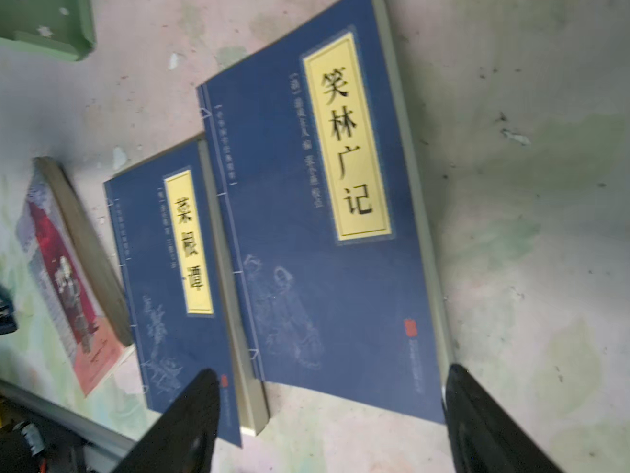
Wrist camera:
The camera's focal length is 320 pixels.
Which vertical rule-of-thirds line is the cover at (157, 198) nearer to: right or left?
a) left
b) right
Answer:
a
If the gripper is at the image centre, which way, right or left, must it move in the image to get away from the cover at (157, 198)?
a) right
b) left
Answer:
a
